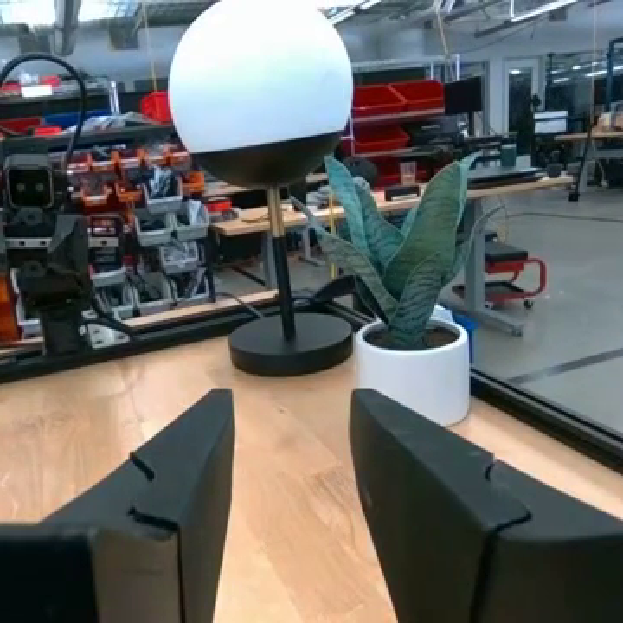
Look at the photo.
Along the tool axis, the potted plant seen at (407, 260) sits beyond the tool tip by 34 centimetres.
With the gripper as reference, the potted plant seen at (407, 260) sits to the right.
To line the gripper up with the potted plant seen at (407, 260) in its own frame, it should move 13 centimetres to the right and 6 centimetres down.
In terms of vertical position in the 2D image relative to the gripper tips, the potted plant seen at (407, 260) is further up.
